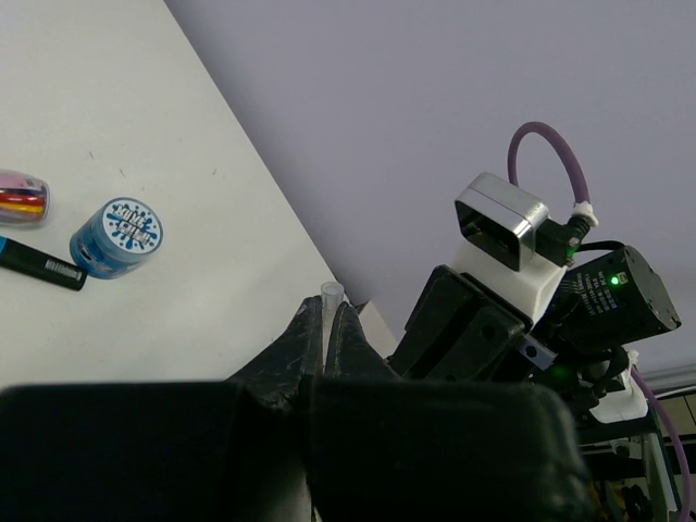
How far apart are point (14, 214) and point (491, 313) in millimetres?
411

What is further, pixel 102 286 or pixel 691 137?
pixel 691 137

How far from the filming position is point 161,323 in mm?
486

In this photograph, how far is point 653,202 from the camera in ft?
1.925

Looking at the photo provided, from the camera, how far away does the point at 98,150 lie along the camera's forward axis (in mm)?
503

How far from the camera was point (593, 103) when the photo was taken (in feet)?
1.863

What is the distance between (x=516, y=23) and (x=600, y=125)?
17.9 cm

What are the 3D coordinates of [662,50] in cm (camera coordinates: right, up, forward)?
(38.4, 26.1, 51.5)

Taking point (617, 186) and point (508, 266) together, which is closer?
point (508, 266)

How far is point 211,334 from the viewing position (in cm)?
53.5

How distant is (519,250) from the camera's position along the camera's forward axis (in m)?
0.214

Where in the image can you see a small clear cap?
[330, 291]

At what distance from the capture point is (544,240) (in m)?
0.212

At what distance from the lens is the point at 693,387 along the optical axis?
2.195ft

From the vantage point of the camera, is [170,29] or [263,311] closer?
[263,311]

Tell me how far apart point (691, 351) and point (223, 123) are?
0.830 meters

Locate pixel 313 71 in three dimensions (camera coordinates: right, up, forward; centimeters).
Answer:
(-5.6, 31.6, 69.4)

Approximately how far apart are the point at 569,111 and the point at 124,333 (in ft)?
2.054
